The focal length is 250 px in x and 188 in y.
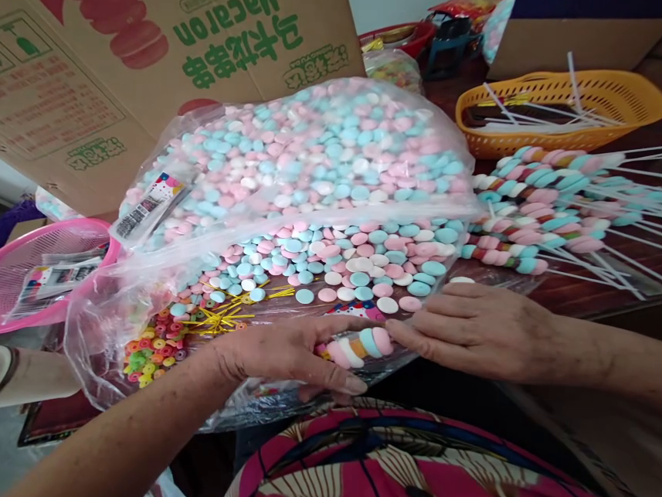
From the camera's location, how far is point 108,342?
0.28 metres

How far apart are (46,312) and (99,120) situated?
1.412 feet

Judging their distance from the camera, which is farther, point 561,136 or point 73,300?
point 561,136

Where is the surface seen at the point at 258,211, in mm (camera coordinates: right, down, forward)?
(-115, -77, 367)

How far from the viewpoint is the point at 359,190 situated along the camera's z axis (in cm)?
38.1

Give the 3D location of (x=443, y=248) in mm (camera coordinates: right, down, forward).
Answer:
(143, -2, 379)

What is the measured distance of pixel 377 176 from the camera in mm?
383

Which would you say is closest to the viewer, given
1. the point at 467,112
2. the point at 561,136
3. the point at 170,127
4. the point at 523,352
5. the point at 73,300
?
the point at 523,352

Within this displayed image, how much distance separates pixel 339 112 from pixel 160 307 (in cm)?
49.0

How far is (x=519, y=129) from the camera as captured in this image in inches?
19.51

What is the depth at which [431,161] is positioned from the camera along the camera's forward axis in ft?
1.26

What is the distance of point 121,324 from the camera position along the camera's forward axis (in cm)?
29.2

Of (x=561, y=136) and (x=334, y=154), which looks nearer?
(x=334, y=154)

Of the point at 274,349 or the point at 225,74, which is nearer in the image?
the point at 274,349

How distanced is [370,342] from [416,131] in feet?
1.25

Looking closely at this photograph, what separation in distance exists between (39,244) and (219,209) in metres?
1.51

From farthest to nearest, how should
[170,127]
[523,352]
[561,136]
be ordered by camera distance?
[561,136]
[170,127]
[523,352]

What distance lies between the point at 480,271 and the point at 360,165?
0.847 feet

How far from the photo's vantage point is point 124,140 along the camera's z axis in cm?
37.2

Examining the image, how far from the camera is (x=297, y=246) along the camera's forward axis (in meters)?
0.39

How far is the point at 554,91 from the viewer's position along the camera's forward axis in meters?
0.55

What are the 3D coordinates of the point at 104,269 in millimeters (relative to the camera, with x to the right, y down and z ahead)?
(-315, 41, 280)

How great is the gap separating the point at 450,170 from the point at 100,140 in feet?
1.94
